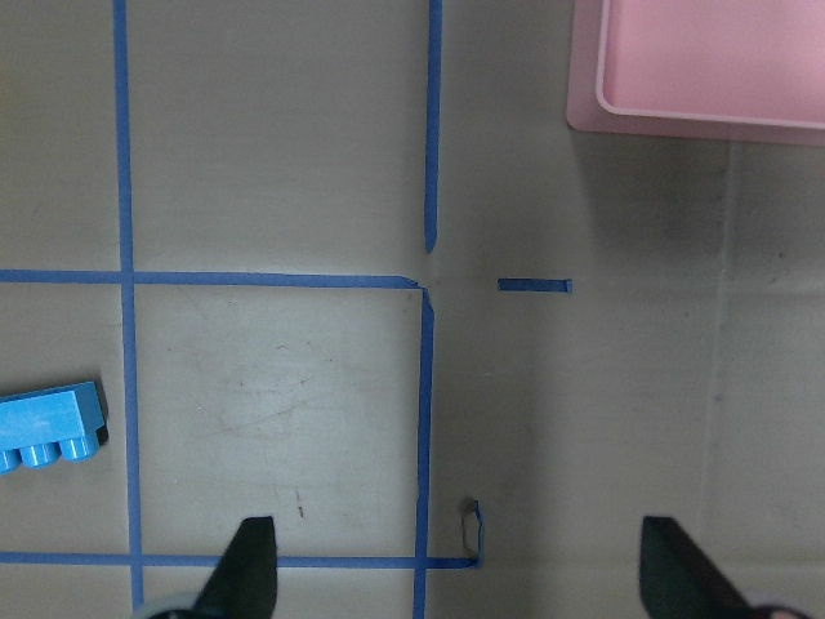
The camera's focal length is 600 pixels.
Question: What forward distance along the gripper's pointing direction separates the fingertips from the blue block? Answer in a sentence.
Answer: The remaining forward travel before the fingers are even with the blue block is 29.1 centimetres.

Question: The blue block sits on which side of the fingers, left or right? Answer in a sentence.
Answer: Compared with the jaws, the blue block is off to the left.

